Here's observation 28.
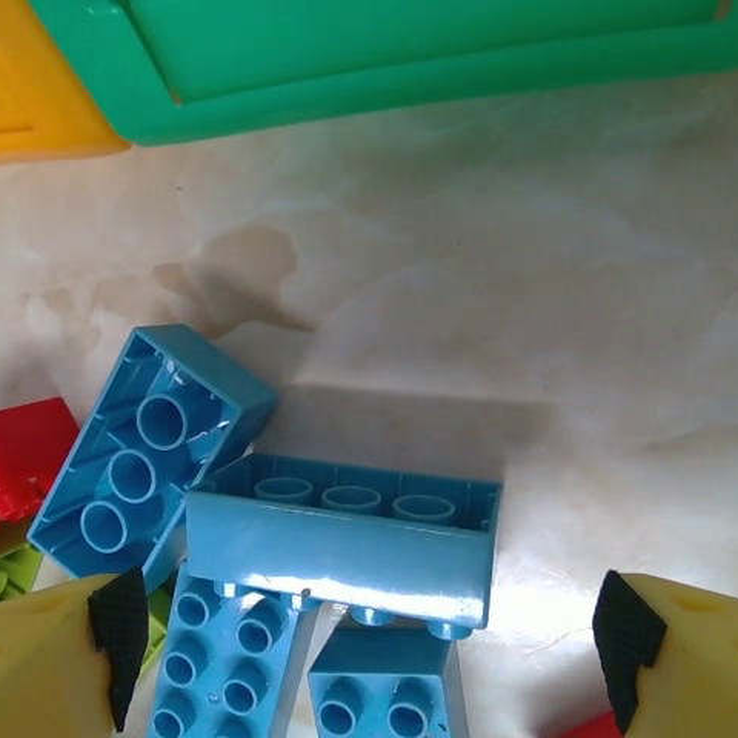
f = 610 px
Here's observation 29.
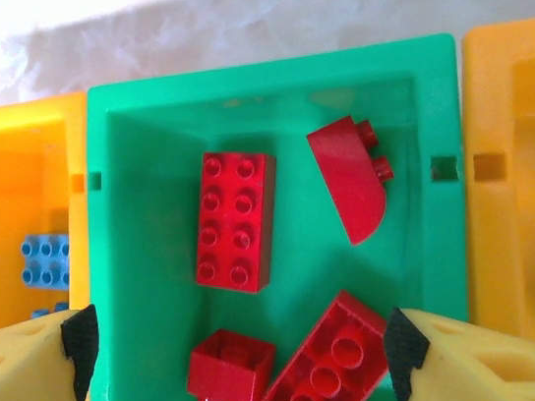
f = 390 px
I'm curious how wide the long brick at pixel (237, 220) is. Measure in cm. 3.4 cm, roughly.
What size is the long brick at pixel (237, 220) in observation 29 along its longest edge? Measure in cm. I make the long brick at pixel (237, 220) in observation 29 about 6.4 cm.
